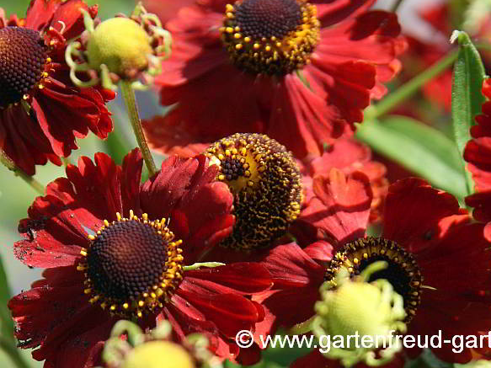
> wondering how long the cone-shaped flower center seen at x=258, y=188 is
roughly 0.9 in
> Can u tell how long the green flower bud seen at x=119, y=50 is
roughly 0.7 in
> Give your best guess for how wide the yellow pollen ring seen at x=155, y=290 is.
roughly 0.7 in
